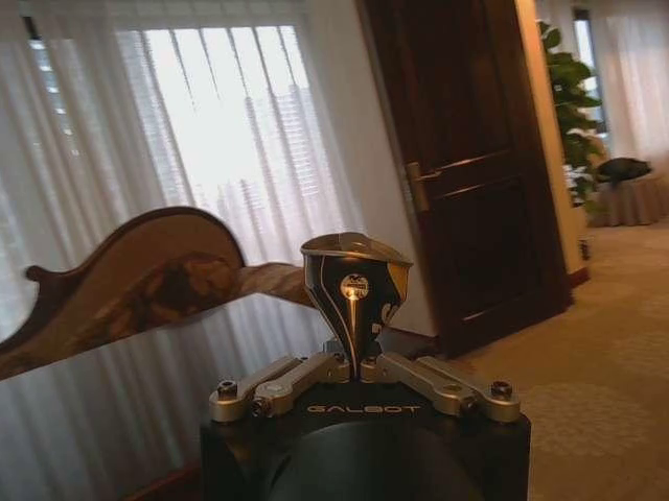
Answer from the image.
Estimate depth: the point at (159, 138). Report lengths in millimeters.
Somewhere near 2364 mm.
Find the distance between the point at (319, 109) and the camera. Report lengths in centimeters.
284.9 cm from the camera.
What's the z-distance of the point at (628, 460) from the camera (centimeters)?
Maybe 115.7 cm.
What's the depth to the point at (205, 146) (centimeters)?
That's 248.3 cm.
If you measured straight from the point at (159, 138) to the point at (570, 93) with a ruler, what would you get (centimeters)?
Estimated: 266.0 cm.
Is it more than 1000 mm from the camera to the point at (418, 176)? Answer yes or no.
Yes.
